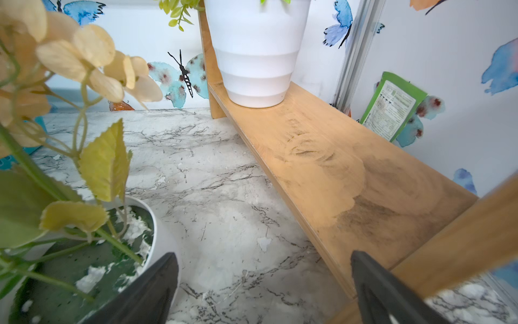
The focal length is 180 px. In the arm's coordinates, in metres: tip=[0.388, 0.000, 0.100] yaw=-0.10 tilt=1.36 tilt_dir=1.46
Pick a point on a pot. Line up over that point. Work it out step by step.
Pot: at (256, 31)
Going straight down, the gripper lands at: (256, 316)
Gap right in the image ≈ -0.011 m
Gap up in the image ≈ 0.187 m
Image right, in the arm's axes = (cos(yaw), sin(yaw)) = (cos(-0.10), sin(-0.10)) = (0.995, -0.100)
Image up, in the arm's axes = (-sin(yaw), cos(yaw)) = (0.100, 0.995)
Move = gap right × image right + gap up × image up = -0.011 × (0.995, -0.100) + 0.187 × (0.100, 0.995) = (0.008, 0.187) m
Target = tip + move = (0.388, 0.000) + (0.008, 0.187) = (0.396, 0.187) m
Distance to move = √(0.008² + 0.187²) = 0.187 m
Lined up before moving (within 0.02 m)? 0.187 ≥ 0.02, so no
